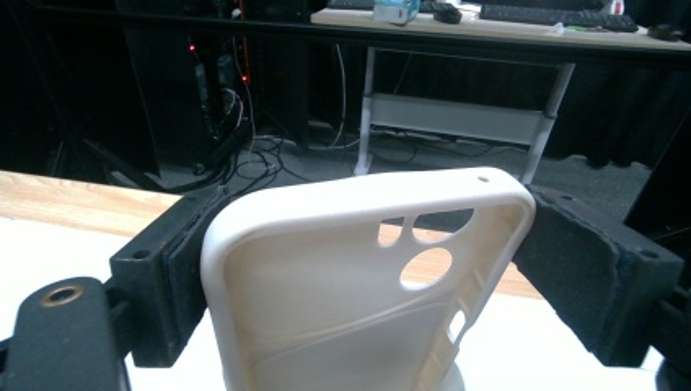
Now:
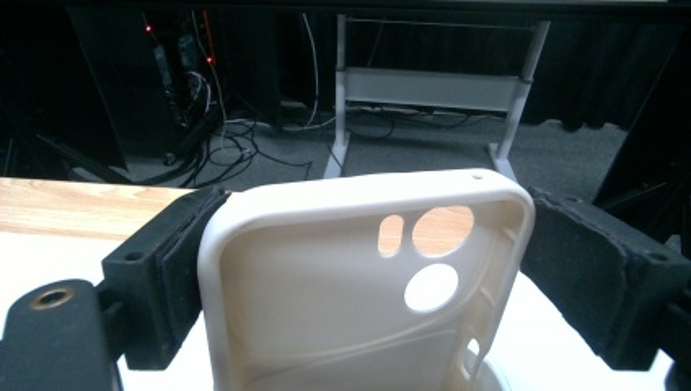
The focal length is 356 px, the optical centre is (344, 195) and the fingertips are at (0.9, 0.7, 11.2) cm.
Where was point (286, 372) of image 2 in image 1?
[288, 351]
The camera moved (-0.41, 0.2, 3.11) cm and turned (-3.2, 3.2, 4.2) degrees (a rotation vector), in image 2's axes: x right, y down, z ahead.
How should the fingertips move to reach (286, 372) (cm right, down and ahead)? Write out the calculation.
Same point in image 1: (288, 351)
Lens distortion: small
Without the rotation = (288, 351) rotated by (3.2, -3.2, -4.2) degrees = (280, 334)
Shift in y = 334 - 372 = -38 px
Pixels from centre = 334 - 195 = 139 px
Depth = (focal length * move down - pixels from centre * move ahead) / shift = (356 * 0.2 - 139 * 3.11) / (-38) = (71.2 - 432.29) / (-38) = -361.09 / (-38) = 9.5 cm
Right of the camera = (x - centre x) * depth / focal length = (286 - 344) * 9.5 / 356 = -1.5 cm
Down from the camera = (y - centre y) * depth / focal length = (372 - 195) * 9.5 / 356 = 4.7 cm
From the fingertips = (right, down, depth) - fingertips = (-1.5, 4.7, 9.5) - (0.9, 0.7, 11.2) = (-2.4, 4.0, -1.7) cm
If I closed now, would that point be between the fingertips? no
